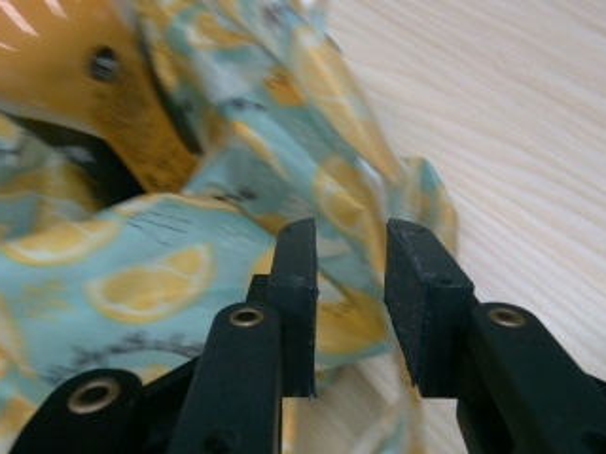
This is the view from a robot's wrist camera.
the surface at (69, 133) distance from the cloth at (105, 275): 0.052 meters.
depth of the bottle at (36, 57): 0.117 meters.
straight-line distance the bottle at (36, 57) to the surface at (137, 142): 0.046 meters.
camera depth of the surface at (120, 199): 0.182 meters.
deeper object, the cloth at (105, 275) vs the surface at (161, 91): The surface at (161, 91).
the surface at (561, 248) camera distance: 0.201 meters.
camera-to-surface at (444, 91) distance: 0.255 meters.
